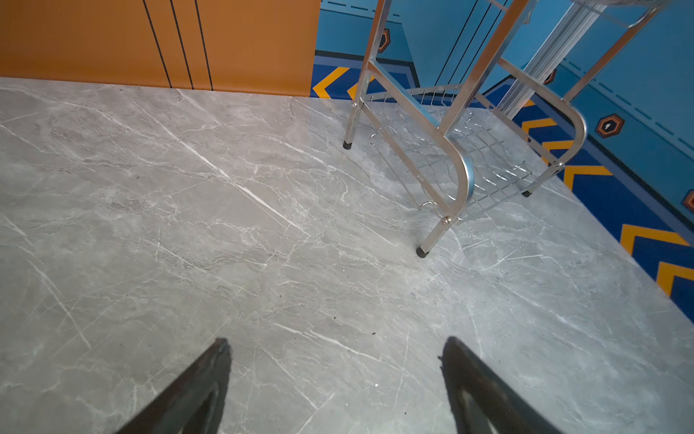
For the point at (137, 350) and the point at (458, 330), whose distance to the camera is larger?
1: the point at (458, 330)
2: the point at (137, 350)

1: the point at (458, 330)

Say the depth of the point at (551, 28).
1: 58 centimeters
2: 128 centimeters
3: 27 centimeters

1: 58 centimeters

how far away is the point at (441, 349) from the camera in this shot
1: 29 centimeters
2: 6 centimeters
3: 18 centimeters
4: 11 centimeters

1: 29 centimeters

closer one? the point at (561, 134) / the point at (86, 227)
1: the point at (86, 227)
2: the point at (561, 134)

1: the point at (86, 227)

